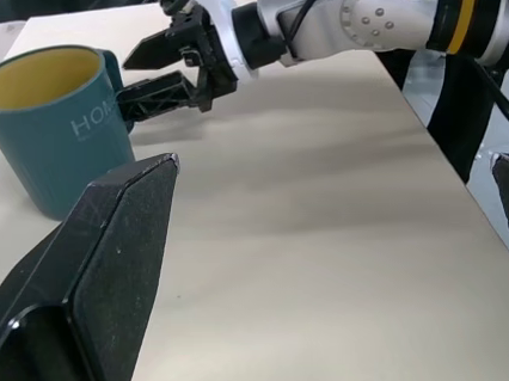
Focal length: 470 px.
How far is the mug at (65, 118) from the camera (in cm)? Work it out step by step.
Physical span ≈ 7.7 cm
Opposite edges: (6, 157), (115, 87)
Span in the image = √((115 - 6)² + (157 - 87)²) = 130 px
Distance from the camera = focal length × physical span / span in the image = 470 × 7.7 / 130 = 27.8 cm
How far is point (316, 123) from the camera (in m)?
0.385
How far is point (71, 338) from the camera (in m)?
0.060
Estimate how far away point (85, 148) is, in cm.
28.6
